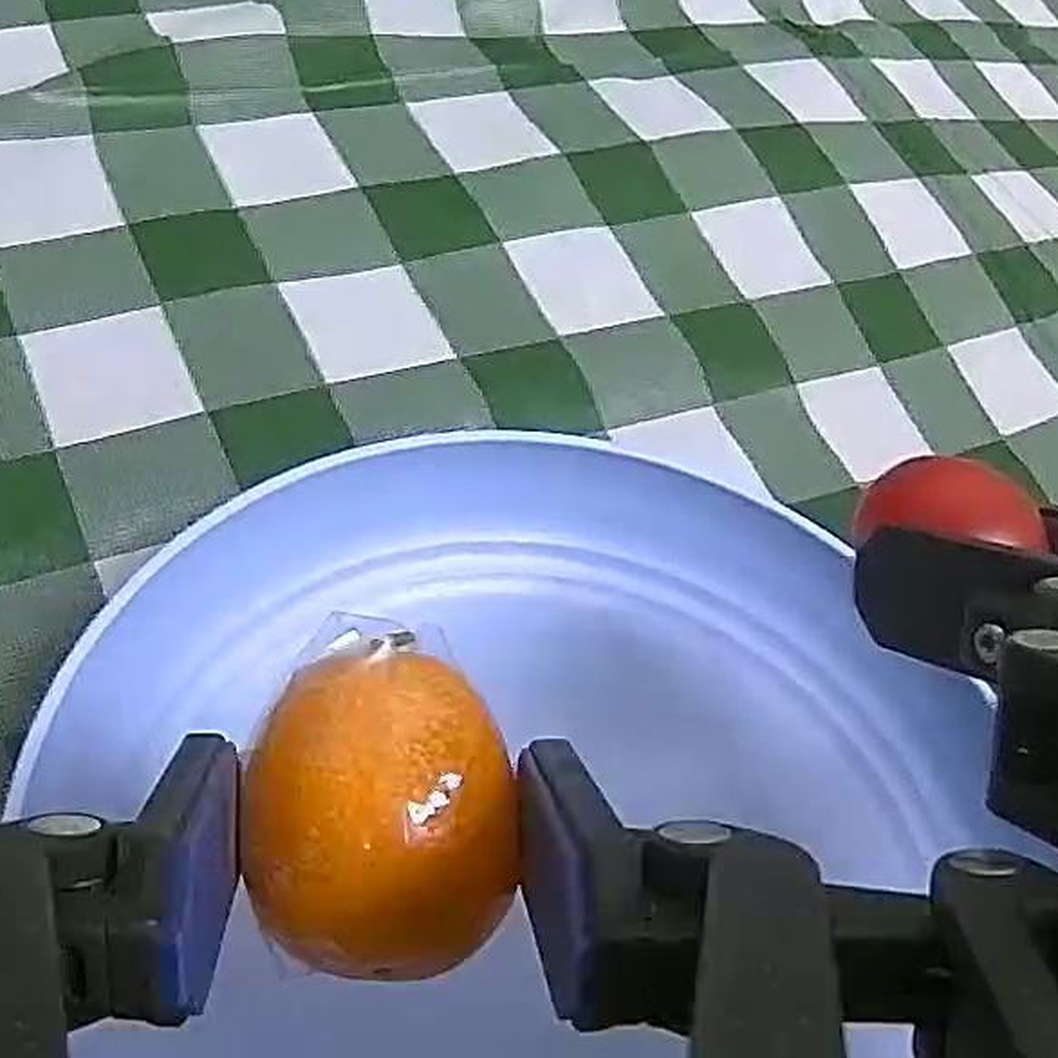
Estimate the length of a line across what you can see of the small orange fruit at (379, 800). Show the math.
True size ≈ 3.6 cm
Opposite edges: (379, 652), (379, 977)
Size in the image = 977 − 652 = 325 px
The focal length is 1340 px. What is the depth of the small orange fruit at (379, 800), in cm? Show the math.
Depth = focal length × true size / size in the image = 1340 × 3.6 / 325 = 14.8 cm
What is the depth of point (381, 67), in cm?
37.0
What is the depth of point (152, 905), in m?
0.098
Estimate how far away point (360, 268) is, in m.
0.321
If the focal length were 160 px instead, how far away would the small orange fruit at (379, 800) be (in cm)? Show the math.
Depth = focal length × true size / size in the image = 160 × 3.6 / 325 = 1.8 cm
